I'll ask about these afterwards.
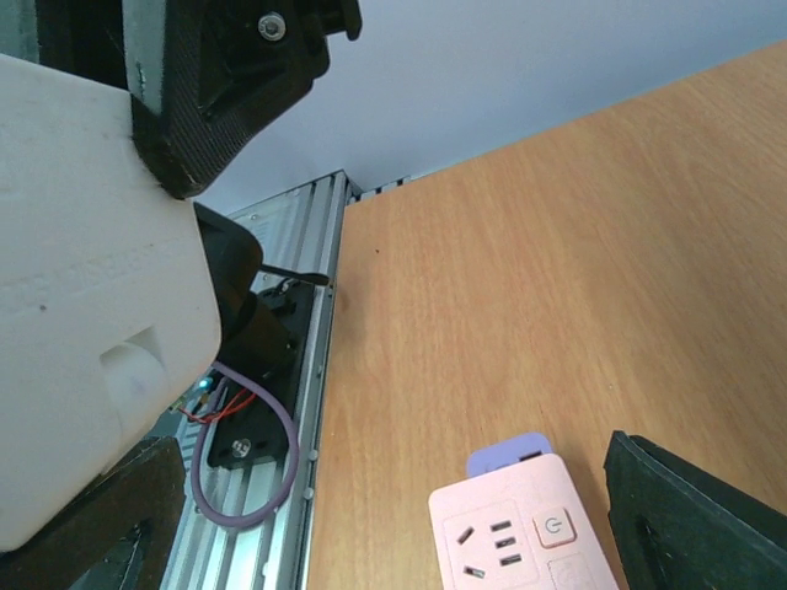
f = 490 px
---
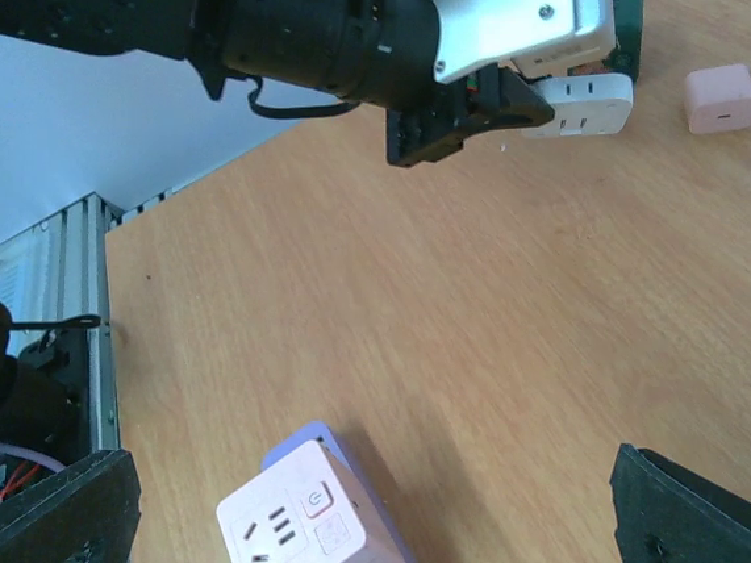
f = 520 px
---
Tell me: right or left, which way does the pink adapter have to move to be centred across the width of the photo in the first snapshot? left
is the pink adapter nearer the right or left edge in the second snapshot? right
